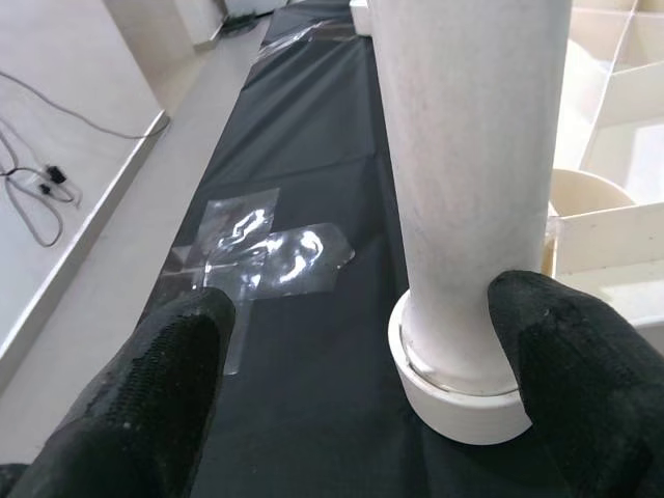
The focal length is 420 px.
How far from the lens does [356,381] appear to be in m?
0.192

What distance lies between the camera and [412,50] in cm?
8.0

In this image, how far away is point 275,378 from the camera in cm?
20.2

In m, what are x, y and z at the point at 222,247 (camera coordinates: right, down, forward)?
(-0.077, -0.001, 0.296)

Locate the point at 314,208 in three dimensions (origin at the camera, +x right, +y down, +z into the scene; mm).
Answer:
(-12, -28, 296)

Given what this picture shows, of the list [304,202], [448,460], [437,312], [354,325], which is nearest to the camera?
[437,312]

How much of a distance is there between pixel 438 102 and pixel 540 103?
0.019m

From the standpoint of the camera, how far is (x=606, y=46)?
0.320 m

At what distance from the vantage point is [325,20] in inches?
23.22

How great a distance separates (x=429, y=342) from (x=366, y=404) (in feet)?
0.211

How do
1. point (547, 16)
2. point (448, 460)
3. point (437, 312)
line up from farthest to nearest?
point (448, 460), point (437, 312), point (547, 16)

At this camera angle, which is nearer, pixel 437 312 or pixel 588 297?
pixel 588 297

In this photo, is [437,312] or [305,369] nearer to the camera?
[437,312]

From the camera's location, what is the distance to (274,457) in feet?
0.576

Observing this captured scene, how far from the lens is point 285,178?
0.333 meters

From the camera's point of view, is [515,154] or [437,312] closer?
[515,154]

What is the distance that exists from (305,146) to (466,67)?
290mm

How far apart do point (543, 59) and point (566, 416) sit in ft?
0.205

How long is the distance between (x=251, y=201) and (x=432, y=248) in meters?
0.241

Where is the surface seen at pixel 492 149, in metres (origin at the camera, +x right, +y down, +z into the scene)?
(0.033, -0.020, 0.086)

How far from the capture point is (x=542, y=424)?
77 millimetres

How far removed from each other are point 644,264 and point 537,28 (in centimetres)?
15.4

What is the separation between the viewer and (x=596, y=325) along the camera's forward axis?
69 mm
